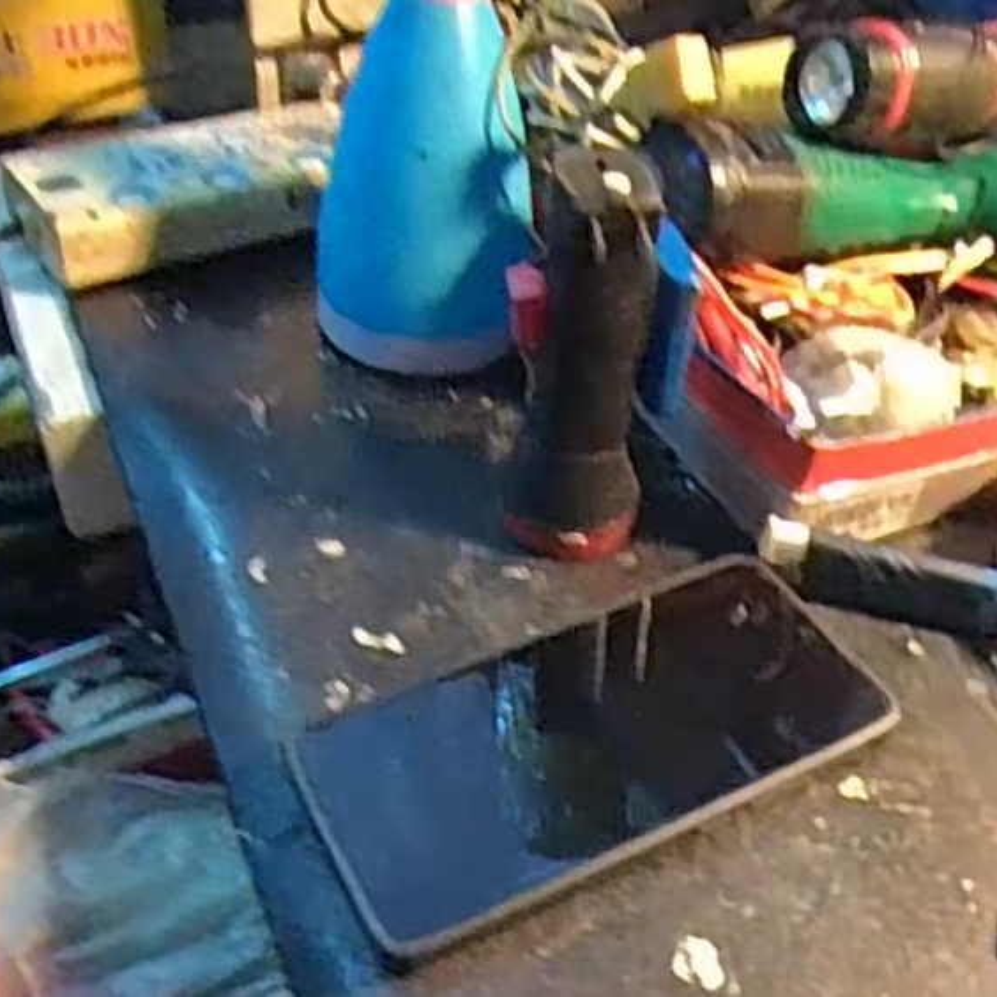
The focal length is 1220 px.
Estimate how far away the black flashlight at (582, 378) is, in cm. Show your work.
Opposite edges: (601, 148), (567, 559)
Real size ≈ 12.7 cm
Apparent size = √((601 - 567)² + (559 - 148)²) = 412 px
Depth = focal length · real size / apparent size = 1220 · 12.7 / 412 = 37.6 cm
